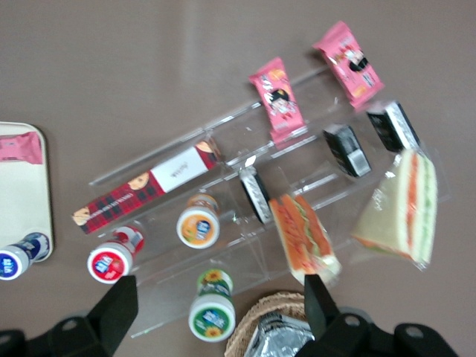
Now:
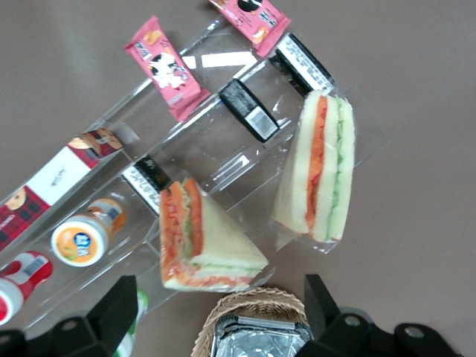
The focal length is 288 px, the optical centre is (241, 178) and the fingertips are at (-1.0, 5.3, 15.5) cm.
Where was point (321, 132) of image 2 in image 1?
[414, 181]
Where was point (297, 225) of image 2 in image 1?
[402, 246]
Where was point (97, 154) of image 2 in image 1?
[215, 158]
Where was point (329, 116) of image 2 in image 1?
[419, 170]
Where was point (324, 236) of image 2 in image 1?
[419, 258]
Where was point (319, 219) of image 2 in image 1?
[416, 245]
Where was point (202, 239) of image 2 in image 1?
[328, 244]
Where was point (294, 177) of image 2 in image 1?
[395, 210]
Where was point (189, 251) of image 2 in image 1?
[318, 252]
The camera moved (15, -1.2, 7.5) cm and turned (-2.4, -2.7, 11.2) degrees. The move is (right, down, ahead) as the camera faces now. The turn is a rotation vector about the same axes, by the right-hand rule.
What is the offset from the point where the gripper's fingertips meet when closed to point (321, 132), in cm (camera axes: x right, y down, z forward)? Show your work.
In image 1: (414, 181)
Lens distortion: small
Without the rotation = (414, 181) rotated by (2.4, 2.7, -11.2) degrees = (429, 133)
Disparity in x = 429 - 321 = 108 px
Pixels from centre = 429 - 241 = 188 px
Depth = (focal length * move right - pixels from centre * move ahead) / disparity = (288 * 15 - 188 * 7.5) / 108 = (4320 - 1410) / 108 = 2910 / 108 = 26.9 cm
Right of the camera = (x - centre x) * depth / focal length = (321 - 241) * 26.9 / 288 = 7.5 cm
Down from the camera = (y - centre y) * depth / focal length = (132 - 178) * 26.9 / 288 = -4.3 cm
From the fingertips = (right, down, depth) - fingertips = (7.5, -4.3, 26.9) - (-1.0, 5.3, 15.5) = (8.5, -9.6, 11.4) cm
Would the fingertips close on that exact spot? no
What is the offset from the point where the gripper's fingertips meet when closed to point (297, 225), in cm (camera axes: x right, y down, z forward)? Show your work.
In image 1: (402, 246)
Lens distortion: small
Without the rotation = (402, 246) rotated by (2.4, 2.7, -11.2) degrees = (428, 201)
Disparity in x = 428 - 297 = 131 px
Pixels from centre = 428 - 241 = 187 px
Depth = (focal length * move right - pixels from centre * move ahead) / disparity = (288 * 15 - 187 * 7.5) / 131 = (4320 - 1402.5) / 131 = 2917.5 / 131 = 22.3 cm
Right of the camera = (x - centre x) * depth / focal length = (297 - 241) * 22.3 / 288 = 4.3 cm
Down from the camera = (y - centre y) * depth / focal length = (225 - 178) * 22.3 / 288 = 3.6 cm
From the fingertips = (right, down, depth) - fingertips = (4.3, 3.6, 22.3) - (-1.0, 5.3, 15.5) = (5.3, -1.7, 6.8) cm
Would the fingertips close on that exact spot? no
